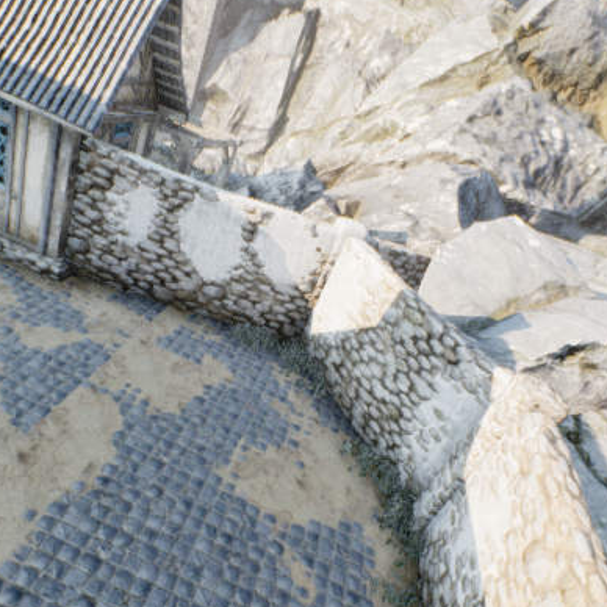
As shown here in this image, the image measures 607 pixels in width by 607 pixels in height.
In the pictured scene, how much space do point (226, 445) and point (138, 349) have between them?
2.95 m

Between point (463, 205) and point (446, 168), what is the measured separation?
134 centimetres

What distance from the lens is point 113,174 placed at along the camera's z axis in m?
10.7

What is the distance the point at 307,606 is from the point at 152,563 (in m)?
2.19

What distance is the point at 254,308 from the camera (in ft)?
40.5

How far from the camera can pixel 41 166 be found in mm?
10330

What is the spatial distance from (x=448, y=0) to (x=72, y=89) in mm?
33003

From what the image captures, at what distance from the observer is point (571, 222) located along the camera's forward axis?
23.5m

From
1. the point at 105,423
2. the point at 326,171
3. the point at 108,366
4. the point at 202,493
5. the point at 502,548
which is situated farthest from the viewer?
the point at 326,171

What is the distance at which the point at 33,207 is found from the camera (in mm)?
10667

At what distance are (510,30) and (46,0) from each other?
25.0 meters

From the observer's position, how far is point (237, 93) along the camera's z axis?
4072cm

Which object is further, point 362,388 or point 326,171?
point 326,171

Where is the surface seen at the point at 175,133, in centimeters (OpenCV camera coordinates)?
(-360, -458, 1441)

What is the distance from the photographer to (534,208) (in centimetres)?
2021

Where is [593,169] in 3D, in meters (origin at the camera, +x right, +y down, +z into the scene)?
(11.60, -5.15, 22.67)

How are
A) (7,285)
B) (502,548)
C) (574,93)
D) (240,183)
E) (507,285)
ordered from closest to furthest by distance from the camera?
(502,548), (7,285), (507,285), (240,183), (574,93)

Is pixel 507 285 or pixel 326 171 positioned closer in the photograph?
pixel 507 285

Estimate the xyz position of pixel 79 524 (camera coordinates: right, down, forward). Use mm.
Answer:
(-2966, 2921, 5997)

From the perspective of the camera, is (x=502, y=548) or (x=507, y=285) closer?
(x=502, y=548)

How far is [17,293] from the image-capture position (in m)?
10.0

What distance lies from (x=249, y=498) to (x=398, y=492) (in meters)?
2.98

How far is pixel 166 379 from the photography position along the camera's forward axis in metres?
9.48
